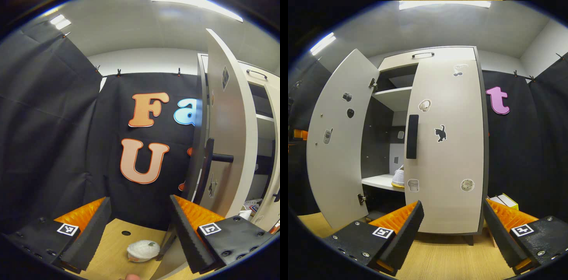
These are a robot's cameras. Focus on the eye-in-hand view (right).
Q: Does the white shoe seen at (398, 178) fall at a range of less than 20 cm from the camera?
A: No
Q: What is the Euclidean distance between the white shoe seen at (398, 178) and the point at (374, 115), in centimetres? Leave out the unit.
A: 39
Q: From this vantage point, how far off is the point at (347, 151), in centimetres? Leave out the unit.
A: 42
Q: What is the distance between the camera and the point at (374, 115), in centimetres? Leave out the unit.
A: 61
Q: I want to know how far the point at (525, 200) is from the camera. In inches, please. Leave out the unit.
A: 23
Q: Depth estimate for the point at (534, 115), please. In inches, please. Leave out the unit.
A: 27
